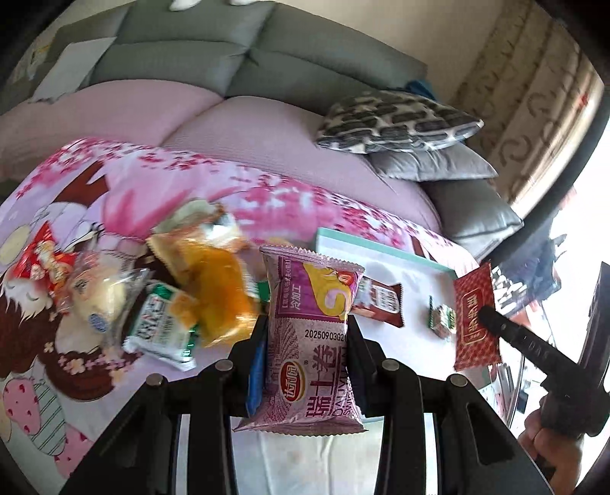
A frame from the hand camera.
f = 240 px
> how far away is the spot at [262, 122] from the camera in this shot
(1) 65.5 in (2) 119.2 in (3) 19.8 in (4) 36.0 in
3
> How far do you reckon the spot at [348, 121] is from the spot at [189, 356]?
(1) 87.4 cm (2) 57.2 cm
2
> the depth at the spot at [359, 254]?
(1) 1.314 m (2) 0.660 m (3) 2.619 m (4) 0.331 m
4
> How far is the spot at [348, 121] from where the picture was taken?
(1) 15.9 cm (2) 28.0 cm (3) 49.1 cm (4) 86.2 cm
3
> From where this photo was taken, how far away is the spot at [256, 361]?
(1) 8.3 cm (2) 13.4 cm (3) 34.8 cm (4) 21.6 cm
1
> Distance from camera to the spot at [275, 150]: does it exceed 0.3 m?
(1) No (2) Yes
2
